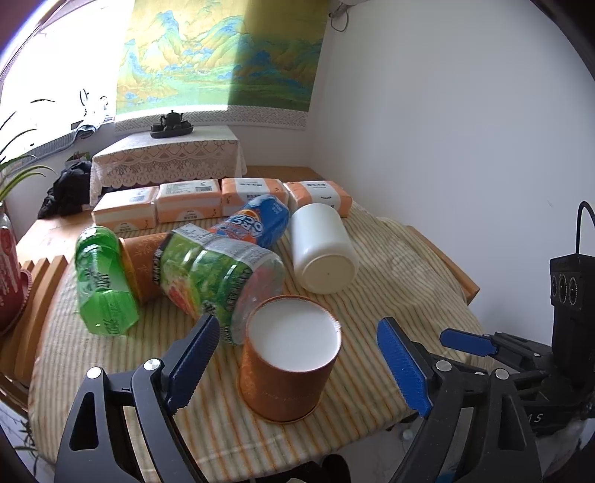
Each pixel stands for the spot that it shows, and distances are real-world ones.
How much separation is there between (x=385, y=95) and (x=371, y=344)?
4.186ft

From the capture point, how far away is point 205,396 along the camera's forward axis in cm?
14.7

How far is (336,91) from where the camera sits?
4.341 feet

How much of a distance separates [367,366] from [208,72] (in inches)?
69.11

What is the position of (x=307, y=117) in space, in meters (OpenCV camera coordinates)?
(0.066, -1.074, 1.581)

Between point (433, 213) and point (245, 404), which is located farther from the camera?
point (433, 213)

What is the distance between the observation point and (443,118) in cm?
71.1

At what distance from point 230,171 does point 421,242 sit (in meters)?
0.853

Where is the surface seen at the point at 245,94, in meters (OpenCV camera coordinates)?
(-0.377, -1.131, 1.311)

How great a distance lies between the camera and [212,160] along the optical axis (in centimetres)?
90.3

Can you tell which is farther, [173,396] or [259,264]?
[259,264]

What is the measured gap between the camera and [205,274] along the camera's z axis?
15.4 centimetres

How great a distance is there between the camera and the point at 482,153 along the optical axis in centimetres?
59.8

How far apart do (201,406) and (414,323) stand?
0.805ft

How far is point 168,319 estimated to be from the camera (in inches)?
7.76

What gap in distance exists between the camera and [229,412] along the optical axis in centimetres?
14.1

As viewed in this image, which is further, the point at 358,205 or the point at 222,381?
the point at 358,205
